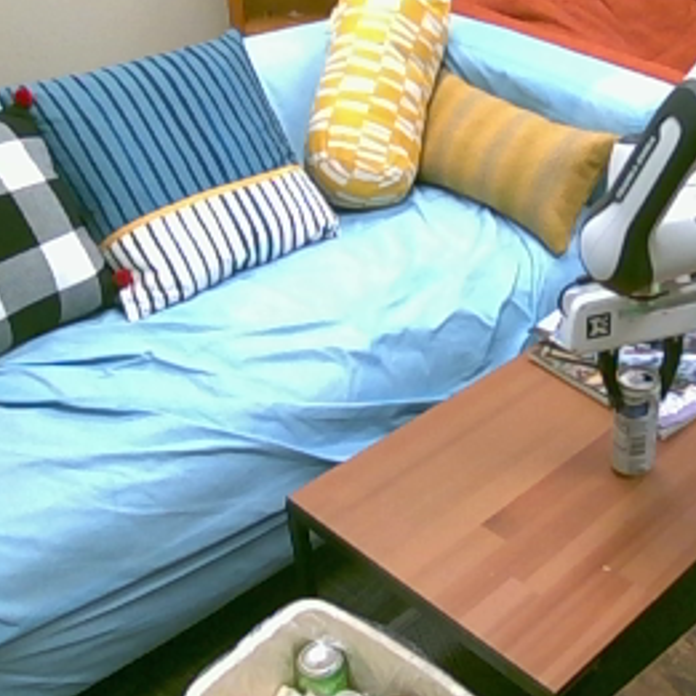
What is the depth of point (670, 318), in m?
1.264
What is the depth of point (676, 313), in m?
1.263
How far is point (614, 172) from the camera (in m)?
1.153
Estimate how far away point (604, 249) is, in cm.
105.8
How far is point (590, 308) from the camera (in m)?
1.221
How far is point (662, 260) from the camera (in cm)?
106.0
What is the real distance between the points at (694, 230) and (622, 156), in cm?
13.0
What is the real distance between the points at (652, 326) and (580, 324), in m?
0.095
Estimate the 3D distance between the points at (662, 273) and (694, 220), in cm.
6.3
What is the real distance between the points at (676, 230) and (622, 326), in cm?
20.8
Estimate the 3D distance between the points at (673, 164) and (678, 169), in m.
0.007
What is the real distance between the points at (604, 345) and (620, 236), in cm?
23.5
